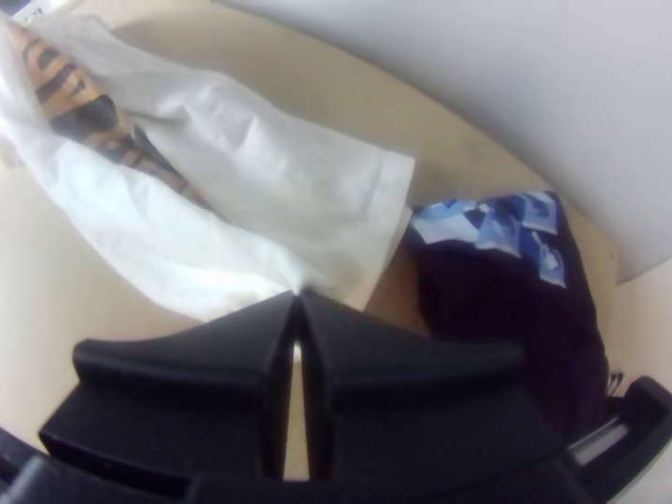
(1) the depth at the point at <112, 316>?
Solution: ~23.6 cm.
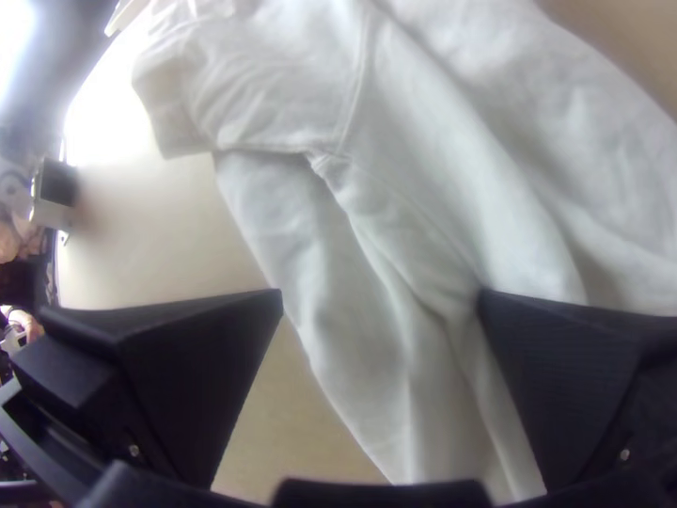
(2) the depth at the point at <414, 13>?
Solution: ~12.1 cm.
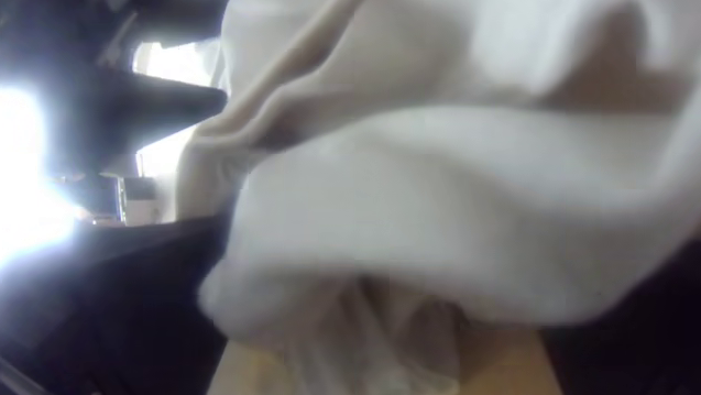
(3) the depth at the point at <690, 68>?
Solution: ~4.0 cm.
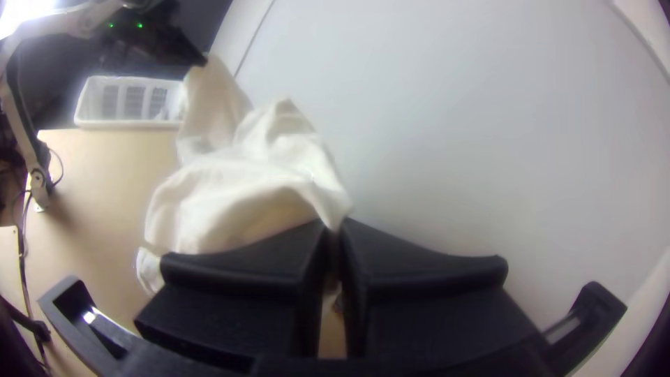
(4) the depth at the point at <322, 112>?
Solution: ~78.3 cm.
